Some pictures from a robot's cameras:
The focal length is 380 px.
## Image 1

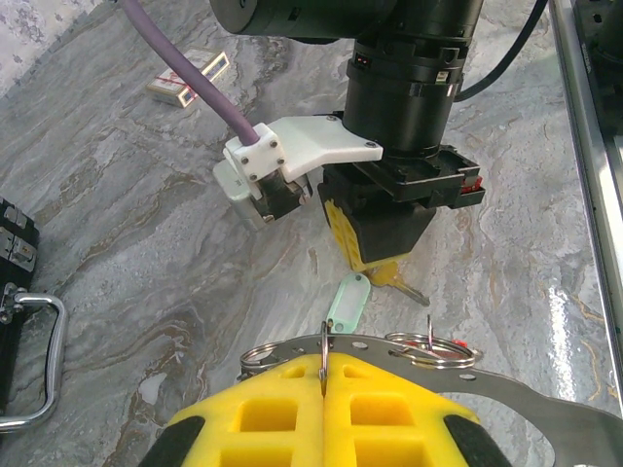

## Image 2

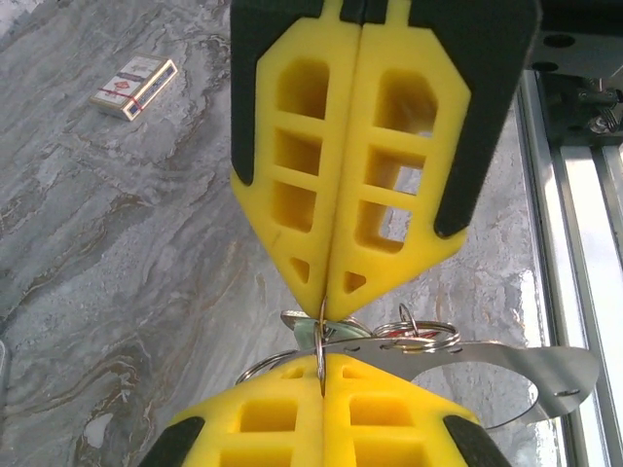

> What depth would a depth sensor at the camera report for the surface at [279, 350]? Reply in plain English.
Looks like 267 mm.
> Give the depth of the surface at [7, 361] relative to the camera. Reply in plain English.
The camera is 299 mm from the surface at [7, 361].
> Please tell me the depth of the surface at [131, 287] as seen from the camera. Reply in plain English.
315 mm, roughly.
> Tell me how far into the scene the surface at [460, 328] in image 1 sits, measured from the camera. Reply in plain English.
The surface at [460, 328] in image 1 sits about 251 mm away.
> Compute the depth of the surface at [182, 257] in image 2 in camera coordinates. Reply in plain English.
Roughly 322 mm from the viewpoint.
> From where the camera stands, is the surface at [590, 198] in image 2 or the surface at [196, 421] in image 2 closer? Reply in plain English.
That's the surface at [196, 421] in image 2.
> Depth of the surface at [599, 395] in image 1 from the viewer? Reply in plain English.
Looks like 216 mm.
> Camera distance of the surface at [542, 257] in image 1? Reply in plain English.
Roughly 267 mm.
